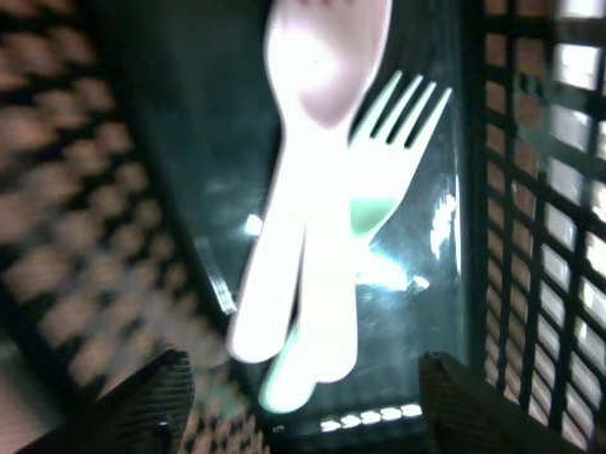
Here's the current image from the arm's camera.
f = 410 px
- is the white spoon near [327, 33] close enough for the fingertips if they can only reach 7 cm? Reply YES or NO.
- NO
- To widen the gripper's gap from the white handle near [260, 322], is a move to the left or to the right needed?
- right
- Which is true of the white handle near [260, 322] compared with the white spoon near [327, 33]: it is farther from the camera, or it is closer to the camera?
- farther
